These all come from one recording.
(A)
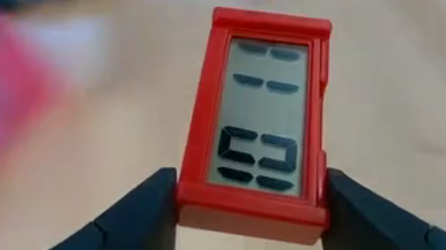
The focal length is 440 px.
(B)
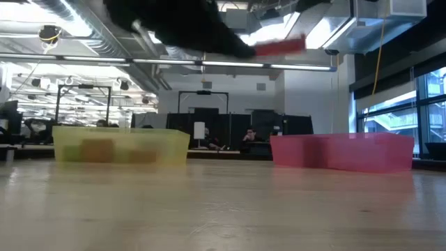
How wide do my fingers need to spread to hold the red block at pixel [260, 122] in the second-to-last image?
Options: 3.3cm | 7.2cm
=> 3.3cm
